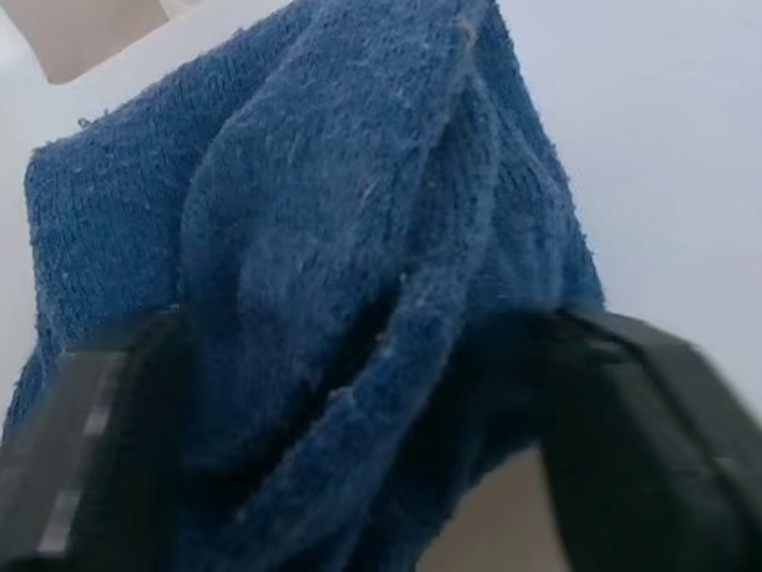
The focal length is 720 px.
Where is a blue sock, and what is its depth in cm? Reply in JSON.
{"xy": [314, 221], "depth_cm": 8.4}
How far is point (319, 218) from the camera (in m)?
0.084
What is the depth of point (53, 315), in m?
0.112
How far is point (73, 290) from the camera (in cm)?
11.2
